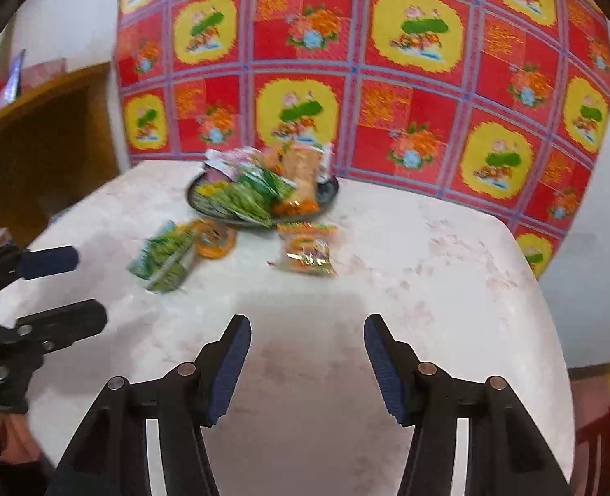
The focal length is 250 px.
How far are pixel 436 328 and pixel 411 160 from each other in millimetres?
240

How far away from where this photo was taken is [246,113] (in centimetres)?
32.4

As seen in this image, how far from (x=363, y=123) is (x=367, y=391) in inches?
11.88

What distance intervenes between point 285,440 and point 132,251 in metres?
0.210

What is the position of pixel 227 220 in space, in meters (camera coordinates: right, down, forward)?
(-0.068, -0.024, 0.215)

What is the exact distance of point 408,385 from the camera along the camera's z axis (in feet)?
0.221

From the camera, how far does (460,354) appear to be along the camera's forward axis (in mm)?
136

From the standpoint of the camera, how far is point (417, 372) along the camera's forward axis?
0.233 ft

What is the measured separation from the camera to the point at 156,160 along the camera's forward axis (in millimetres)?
396

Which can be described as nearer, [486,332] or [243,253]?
[486,332]

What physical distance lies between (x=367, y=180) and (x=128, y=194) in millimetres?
347

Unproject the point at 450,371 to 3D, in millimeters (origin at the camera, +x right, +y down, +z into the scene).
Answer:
(93, 78, 128)

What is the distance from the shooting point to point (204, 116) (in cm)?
33.8

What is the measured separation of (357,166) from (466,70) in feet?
0.689

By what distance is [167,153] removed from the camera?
393 millimetres

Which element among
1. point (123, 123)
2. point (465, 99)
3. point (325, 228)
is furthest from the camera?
point (123, 123)

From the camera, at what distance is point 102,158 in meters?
0.392

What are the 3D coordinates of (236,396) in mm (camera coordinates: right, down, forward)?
(-38, 81, 118)

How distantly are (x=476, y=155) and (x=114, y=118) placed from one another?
25.71 inches

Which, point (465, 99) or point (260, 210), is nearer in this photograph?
point (260, 210)

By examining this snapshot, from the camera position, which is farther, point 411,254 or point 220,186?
point 220,186

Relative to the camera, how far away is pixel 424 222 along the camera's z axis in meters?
0.261

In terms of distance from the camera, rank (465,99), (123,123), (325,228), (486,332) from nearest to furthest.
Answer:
(486,332) → (325,228) → (465,99) → (123,123)
